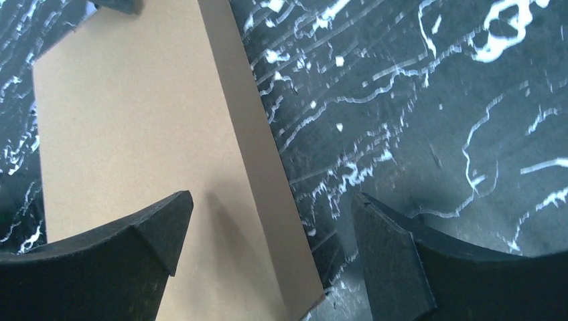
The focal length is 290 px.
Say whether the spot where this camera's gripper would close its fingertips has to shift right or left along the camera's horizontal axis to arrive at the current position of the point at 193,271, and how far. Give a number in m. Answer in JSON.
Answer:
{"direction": "left", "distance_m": 0.044}

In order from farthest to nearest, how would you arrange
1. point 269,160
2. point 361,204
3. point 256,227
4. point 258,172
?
point 269,160, point 258,172, point 256,227, point 361,204

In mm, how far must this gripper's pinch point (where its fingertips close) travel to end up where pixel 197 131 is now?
62

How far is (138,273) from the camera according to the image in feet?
0.311

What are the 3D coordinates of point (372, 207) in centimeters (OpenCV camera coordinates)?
(3.5, 1.8, 11.5)

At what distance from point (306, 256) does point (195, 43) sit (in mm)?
153

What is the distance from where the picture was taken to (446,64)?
18.1 centimetres

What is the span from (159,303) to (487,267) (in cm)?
10.9

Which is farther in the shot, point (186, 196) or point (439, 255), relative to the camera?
point (186, 196)

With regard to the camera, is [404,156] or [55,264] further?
[404,156]

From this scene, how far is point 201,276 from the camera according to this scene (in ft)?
0.528

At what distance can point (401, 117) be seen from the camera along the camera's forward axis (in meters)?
0.187

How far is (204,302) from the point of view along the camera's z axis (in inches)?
6.25

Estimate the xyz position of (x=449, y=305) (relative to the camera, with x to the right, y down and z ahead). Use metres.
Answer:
(0.037, 0.032, 0.064)

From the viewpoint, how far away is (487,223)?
16.2 cm

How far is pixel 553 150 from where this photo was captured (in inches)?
6.07

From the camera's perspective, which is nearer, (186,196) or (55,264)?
(55,264)

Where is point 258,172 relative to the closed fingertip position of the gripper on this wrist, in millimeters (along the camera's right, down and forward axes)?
(-7, -12, 23)

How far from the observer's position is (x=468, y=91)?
17.4 centimetres

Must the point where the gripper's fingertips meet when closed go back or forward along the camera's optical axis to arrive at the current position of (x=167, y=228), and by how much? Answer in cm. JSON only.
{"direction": "back", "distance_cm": 3.1}

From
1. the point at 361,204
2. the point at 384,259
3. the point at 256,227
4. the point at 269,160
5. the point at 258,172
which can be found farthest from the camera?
the point at 269,160

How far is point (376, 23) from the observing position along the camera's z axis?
0.202 metres

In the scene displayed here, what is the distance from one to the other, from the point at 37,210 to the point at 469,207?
1.427ft

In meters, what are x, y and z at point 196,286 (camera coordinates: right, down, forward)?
(-0.049, 0.069, 0.162)

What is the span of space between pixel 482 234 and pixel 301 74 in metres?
0.157

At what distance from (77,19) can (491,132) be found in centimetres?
44.9
